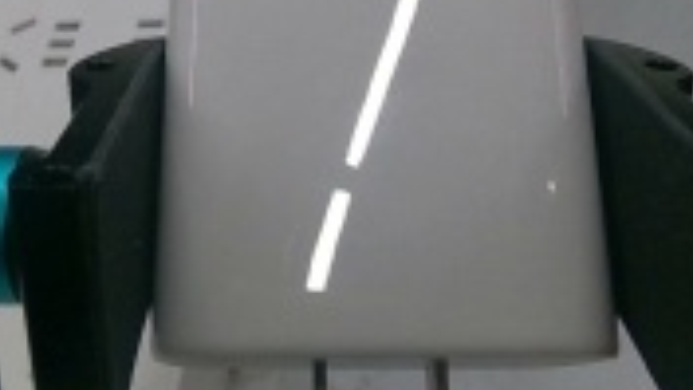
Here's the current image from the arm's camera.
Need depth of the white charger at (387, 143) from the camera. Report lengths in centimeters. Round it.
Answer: 9 cm.
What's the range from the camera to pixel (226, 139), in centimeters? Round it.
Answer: That's 9 cm.
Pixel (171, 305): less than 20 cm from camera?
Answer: yes
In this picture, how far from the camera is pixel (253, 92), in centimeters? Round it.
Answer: 9 cm.
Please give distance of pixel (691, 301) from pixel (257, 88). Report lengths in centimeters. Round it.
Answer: About 5 cm apart.
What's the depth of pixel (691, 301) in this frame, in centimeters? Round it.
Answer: Approximately 8 cm.
